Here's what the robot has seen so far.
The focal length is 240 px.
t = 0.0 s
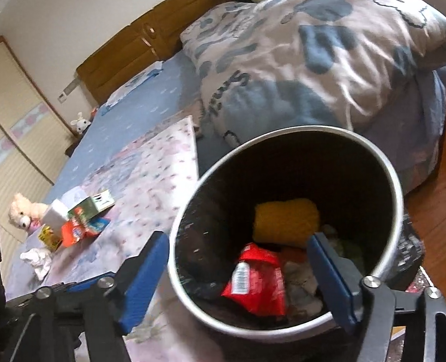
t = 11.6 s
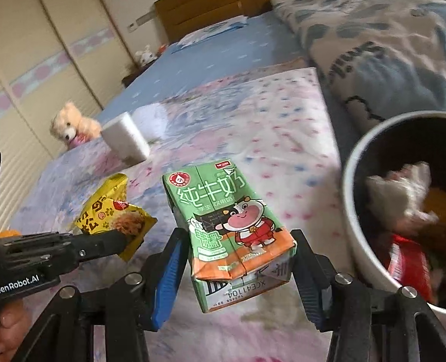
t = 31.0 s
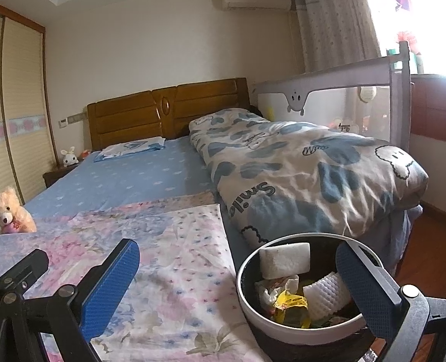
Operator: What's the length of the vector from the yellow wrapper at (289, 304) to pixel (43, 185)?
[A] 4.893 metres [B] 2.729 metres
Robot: [B]
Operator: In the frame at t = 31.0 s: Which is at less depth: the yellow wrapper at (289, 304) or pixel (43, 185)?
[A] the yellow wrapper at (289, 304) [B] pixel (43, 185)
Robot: [A]
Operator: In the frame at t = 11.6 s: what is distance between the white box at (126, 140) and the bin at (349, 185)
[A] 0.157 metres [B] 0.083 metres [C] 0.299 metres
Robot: [C]
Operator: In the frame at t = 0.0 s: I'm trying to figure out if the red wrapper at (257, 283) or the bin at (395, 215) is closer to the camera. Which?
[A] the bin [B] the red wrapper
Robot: [A]
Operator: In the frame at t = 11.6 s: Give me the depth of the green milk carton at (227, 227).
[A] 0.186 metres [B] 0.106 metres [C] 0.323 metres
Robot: [B]
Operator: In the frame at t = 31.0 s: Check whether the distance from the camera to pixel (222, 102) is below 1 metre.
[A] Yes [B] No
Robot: [B]
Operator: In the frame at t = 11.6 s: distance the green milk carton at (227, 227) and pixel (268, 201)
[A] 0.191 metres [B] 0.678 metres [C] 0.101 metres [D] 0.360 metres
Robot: [C]
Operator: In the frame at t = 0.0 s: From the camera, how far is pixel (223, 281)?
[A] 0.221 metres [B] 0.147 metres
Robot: [A]
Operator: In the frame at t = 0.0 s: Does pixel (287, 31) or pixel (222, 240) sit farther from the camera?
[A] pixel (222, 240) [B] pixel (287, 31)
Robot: [B]
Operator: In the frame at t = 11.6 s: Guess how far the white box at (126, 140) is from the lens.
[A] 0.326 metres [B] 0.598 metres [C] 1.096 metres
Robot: [A]
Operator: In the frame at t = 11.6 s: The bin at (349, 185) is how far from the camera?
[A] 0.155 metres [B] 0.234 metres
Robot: [A]
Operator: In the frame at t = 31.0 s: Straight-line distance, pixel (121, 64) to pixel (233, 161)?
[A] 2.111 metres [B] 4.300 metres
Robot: [A]
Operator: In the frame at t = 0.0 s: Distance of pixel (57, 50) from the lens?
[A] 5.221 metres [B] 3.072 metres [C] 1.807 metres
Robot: [C]
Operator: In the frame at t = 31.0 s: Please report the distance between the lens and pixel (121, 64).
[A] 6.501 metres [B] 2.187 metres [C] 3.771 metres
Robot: [B]
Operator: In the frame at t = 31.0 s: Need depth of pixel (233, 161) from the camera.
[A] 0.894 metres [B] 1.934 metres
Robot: [A]
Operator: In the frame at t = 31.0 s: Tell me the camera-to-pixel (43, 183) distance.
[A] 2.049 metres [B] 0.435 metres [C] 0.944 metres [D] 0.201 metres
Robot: [A]
